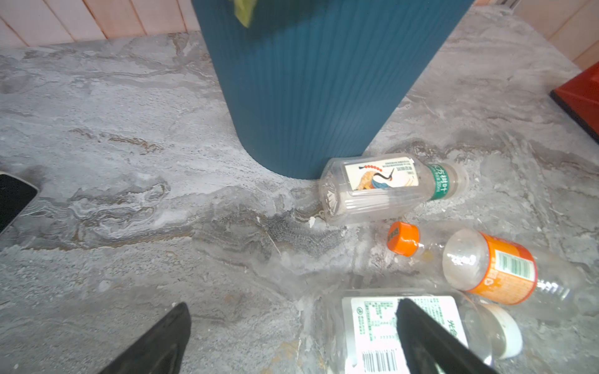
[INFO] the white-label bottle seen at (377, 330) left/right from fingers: right by 3 inches
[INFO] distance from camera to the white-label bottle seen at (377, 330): 7 inches
